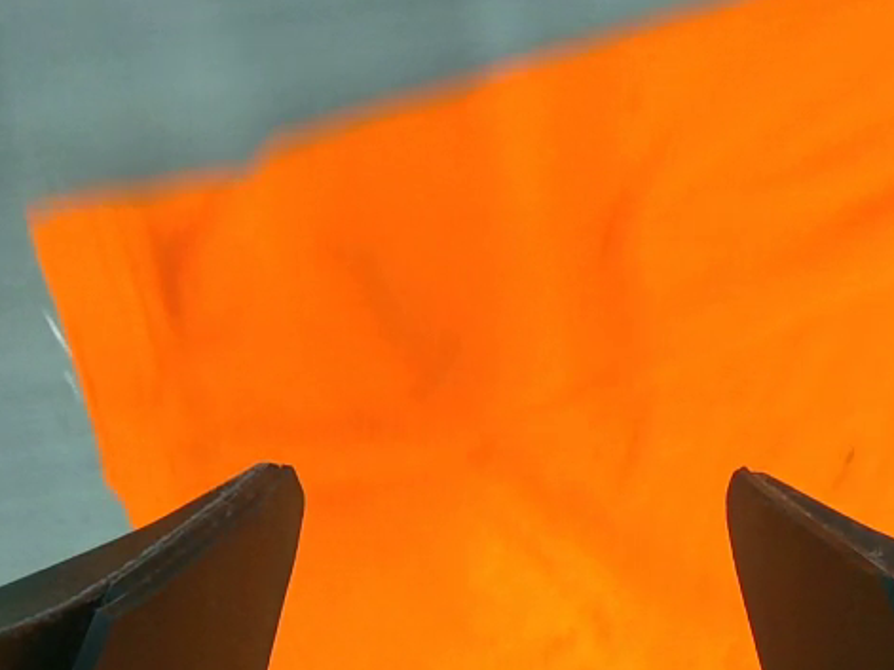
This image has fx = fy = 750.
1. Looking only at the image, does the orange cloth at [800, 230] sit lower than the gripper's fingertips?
No.
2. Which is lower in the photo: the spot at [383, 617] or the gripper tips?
The spot at [383, 617] is lower in the photo.
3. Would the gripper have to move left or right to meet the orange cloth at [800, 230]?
Right, I think.
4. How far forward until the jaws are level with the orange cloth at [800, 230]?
11.6cm from the fingertips.
